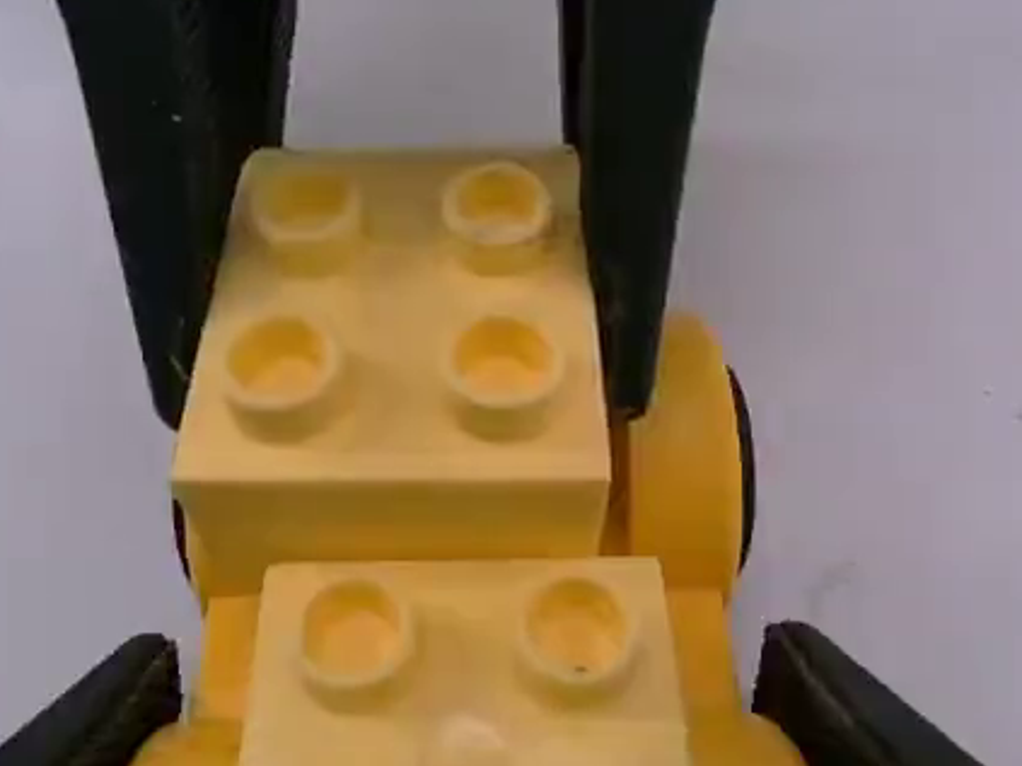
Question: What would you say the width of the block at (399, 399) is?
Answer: The physical width of the block at (399, 399) comes out to 1.3 inches.

